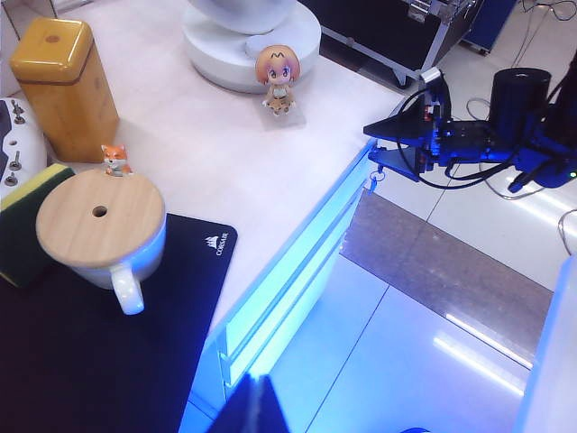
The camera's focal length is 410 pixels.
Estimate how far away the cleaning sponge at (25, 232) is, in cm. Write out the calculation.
Actual span ≈ 10.7 cm
Edge pixels: (12, 283), (41, 171)
Apparent span = √((41 − 12)² + (283 − 171)²) = 116 px
Distance from the camera = focal length × actual span / apparent span = 410 × 10.7 / 116 = 37.8 cm
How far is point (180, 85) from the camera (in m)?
0.590
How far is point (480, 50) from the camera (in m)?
2.045
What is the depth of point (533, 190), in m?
1.568
